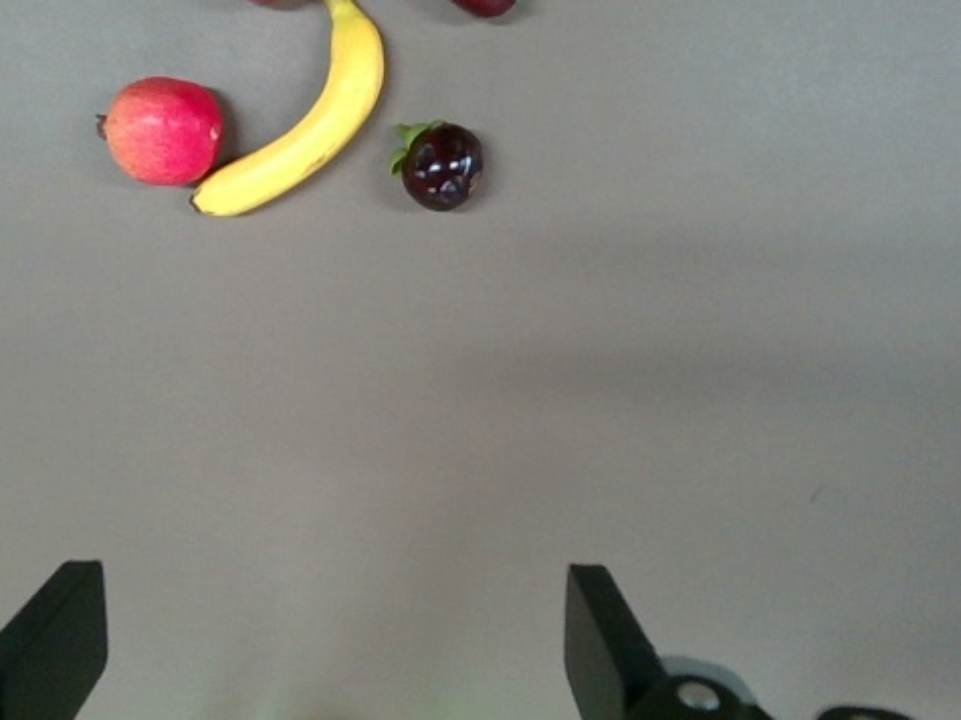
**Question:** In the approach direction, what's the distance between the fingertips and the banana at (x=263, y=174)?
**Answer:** 40.7 cm.

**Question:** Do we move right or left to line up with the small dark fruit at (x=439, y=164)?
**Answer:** Right.

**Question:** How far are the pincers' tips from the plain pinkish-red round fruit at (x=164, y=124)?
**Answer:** 42.9 cm.

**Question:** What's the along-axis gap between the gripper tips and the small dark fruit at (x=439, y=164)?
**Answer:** 38.8 cm.

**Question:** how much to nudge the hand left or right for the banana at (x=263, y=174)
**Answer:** Left: 7.6 cm.

